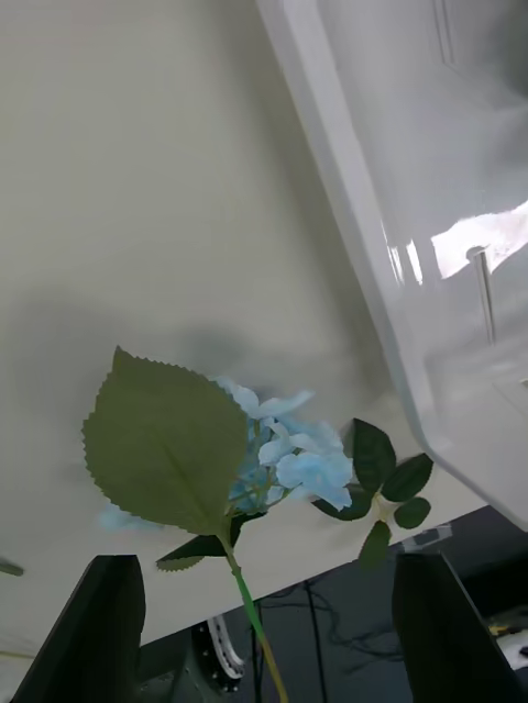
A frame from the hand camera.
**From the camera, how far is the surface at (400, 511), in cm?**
39.3 cm

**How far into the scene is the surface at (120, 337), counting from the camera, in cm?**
26.1 cm

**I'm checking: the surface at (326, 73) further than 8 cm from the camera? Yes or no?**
yes

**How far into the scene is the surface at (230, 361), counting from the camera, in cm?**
28.2 cm

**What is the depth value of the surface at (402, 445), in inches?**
13.9 in

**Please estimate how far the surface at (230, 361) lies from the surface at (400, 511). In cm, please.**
23.2 cm

